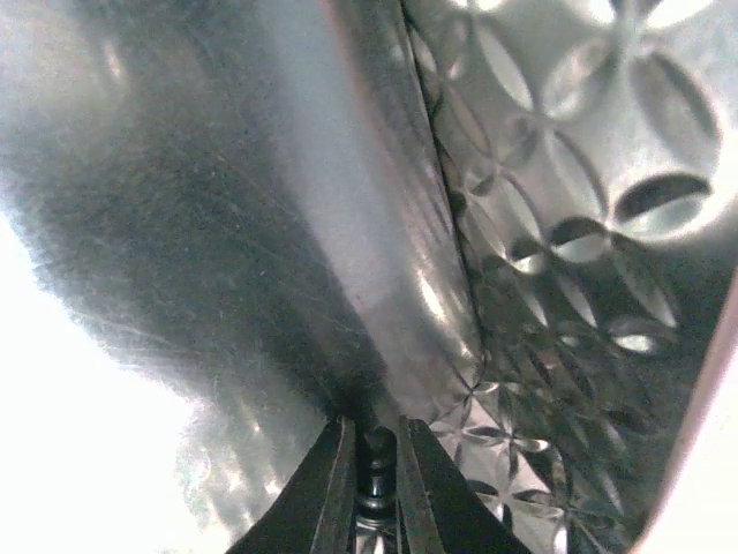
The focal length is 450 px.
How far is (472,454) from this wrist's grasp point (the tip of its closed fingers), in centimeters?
2.4

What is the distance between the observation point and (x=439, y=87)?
0.06 metres

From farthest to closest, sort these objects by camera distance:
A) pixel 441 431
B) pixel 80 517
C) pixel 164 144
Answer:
pixel 441 431 → pixel 80 517 → pixel 164 144

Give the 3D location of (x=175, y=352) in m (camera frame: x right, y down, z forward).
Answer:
(-0.032, 0.012, 0.073)

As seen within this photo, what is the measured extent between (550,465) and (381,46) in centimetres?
8.1

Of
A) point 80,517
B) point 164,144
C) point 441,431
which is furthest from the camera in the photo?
point 441,431

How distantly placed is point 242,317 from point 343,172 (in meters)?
0.03

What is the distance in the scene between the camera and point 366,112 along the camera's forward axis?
65 millimetres

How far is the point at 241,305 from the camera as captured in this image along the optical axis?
0.07 m

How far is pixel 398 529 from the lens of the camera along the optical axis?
91 mm

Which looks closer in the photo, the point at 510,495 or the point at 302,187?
the point at 302,187

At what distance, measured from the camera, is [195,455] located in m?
0.09

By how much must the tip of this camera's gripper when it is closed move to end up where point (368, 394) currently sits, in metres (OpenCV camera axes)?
(-0.002, -0.009, 0.006)

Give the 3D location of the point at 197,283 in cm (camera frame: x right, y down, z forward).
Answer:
(-2.7, 0.0, 6.8)

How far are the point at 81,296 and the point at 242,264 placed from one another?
0.02m

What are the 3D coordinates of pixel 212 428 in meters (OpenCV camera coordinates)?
(-0.031, 0.028, 0.086)

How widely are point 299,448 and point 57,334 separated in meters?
0.06

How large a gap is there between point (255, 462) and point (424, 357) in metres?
0.04

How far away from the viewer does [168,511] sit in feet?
0.31

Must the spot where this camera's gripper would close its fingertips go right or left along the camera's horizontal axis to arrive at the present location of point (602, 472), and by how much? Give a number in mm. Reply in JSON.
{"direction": "right", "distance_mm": 37}

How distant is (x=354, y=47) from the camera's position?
60 millimetres

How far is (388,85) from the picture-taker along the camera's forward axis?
2.55 inches

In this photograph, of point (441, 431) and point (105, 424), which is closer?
point (105, 424)

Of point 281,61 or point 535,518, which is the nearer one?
point 281,61

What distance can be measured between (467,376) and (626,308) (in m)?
0.07

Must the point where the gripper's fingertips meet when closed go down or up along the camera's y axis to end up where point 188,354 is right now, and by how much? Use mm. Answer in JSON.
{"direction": "up", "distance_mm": 22}

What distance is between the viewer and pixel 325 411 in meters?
0.10
